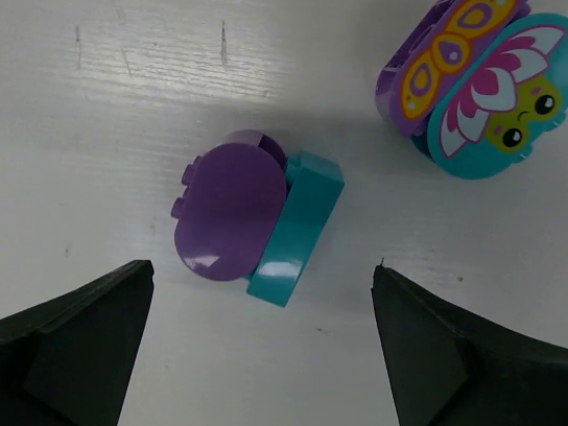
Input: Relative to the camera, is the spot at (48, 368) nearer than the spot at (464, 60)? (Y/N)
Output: Y
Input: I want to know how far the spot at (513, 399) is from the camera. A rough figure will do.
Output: The spot at (513, 399) lies at roughly 61 mm from the camera.
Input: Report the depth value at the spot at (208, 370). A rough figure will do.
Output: The camera's distance to the spot at (208, 370) comes out to 237 mm.
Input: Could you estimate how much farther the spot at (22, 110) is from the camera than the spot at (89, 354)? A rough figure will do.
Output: Behind the spot at (89, 354), at a greater camera distance, sits the spot at (22, 110), by 89 mm.
